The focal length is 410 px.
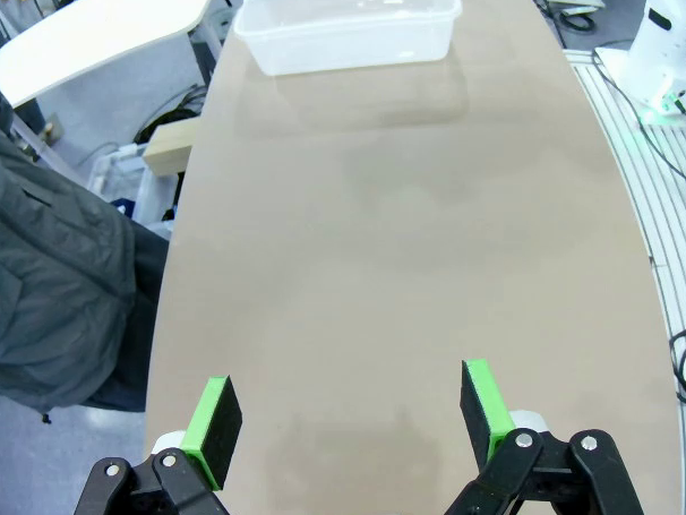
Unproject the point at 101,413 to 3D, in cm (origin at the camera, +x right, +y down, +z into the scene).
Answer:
(-94.7, 60.8, 133.5)

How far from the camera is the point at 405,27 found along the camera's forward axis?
19.89 inches

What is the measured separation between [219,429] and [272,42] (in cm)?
54.9

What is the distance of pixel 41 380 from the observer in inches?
17.53

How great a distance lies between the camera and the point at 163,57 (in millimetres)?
2240

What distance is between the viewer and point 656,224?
21.78 inches

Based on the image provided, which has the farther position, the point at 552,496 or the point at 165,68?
the point at 165,68

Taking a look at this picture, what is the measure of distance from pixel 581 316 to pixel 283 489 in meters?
0.358

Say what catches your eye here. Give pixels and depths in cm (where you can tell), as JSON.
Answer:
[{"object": "clear plastic container", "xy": [348, 25]}, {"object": "dark grey jacket", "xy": [45, 269], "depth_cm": 42.8}]

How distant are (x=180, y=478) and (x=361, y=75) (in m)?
0.599

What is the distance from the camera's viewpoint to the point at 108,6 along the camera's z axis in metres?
0.955

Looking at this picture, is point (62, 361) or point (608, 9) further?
point (608, 9)

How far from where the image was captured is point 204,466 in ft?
0.332

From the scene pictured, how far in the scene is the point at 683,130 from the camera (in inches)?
24.38

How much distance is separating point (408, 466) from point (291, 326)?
0.189m

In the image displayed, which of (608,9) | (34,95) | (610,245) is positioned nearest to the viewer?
(610,245)

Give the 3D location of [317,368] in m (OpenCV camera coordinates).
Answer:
(-0.026, 0.113, 0.409)

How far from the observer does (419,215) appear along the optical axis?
0.466m
